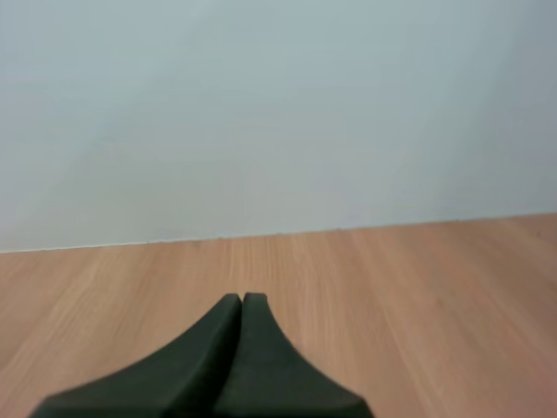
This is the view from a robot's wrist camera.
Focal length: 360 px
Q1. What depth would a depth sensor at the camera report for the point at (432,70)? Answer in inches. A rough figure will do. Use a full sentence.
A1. The distance from the camera to the point at (432,70) is 16 inches.

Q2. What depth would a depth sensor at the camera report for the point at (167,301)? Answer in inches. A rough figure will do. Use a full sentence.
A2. The distance from the camera to the point at (167,301) is 15 inches.

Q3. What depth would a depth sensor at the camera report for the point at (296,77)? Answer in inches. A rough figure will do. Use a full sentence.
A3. The distance from the camera to the point at (296,77) is 16 inches.

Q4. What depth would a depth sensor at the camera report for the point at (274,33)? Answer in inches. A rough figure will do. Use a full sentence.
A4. The distance from the camera to the point at (274,33) is 16 inches.

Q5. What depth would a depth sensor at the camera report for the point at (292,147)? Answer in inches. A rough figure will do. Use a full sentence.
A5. The distance from the camera to the point at (292,147) is 18 inches.

